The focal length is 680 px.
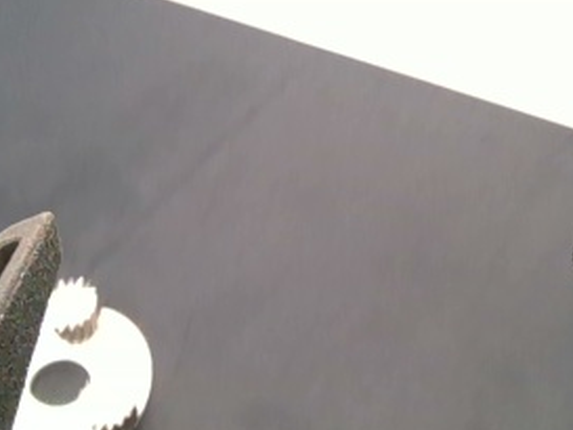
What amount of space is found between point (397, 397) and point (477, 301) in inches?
4.71

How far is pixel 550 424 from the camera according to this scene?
503mm

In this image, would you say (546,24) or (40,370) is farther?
(546,24)

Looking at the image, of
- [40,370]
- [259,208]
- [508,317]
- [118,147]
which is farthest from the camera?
[118,147]

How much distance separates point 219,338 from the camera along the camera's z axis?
0.546m

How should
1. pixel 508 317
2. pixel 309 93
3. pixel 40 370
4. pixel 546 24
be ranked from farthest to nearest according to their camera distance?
pixel 546 24
pixel 309 93
pixel 508 317
pixel 40 370

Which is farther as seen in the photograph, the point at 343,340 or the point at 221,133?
the point at 221,133

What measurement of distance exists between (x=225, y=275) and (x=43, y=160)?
0.244 m

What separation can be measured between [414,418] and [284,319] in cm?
13.0

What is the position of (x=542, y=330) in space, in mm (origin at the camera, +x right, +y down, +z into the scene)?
(208, 95, 561)

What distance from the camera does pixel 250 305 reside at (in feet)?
1.871

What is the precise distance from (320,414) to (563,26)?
1.957ft

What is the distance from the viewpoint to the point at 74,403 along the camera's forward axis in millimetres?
503

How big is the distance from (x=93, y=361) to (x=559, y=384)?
36.3 centimetres

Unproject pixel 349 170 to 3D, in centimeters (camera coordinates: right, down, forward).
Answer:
(6.1, -4.3, 68.4)

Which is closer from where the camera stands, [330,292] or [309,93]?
[330,292]

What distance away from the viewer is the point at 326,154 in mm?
701

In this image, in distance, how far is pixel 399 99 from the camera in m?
0.765

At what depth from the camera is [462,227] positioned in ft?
2.085

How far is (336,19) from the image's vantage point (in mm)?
874

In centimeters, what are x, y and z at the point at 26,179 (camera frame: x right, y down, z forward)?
(-25.9, -3.5, 66.9)

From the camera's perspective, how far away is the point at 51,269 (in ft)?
0.384
